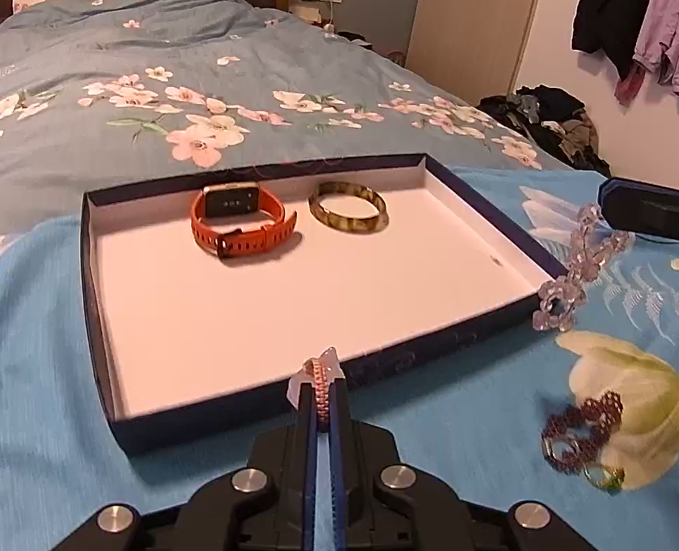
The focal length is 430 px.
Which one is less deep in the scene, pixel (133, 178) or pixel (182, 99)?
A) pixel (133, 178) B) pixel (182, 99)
A

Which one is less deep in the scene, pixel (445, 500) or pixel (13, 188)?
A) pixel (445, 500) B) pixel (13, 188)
A

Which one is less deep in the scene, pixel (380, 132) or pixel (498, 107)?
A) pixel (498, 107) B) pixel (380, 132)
B

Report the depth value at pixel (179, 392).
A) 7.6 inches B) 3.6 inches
A

